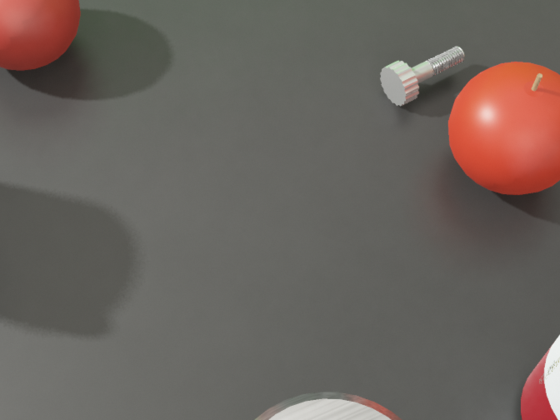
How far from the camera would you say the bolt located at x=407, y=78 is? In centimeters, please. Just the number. 49.8
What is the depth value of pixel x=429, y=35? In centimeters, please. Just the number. 54.7
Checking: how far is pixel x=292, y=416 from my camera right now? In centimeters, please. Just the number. 30.2
